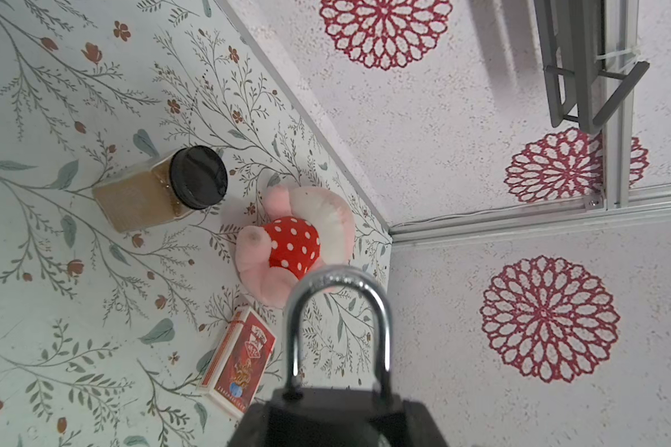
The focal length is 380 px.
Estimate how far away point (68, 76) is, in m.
0.31
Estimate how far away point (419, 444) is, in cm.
7.5
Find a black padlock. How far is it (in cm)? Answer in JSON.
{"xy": [335, 437], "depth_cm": 8.0}
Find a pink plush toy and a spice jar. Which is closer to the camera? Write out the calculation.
Pink plush toy: at (309, 235), depth ≈ 44.8 cm
Spice jar: at (177, 183), depth ≈ 26.1 cm
Comparison: 26.1 < 44.8
Answer: spice jar
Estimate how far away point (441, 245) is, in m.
0.82
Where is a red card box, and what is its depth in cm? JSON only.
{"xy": [238, 367], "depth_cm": 38.5}
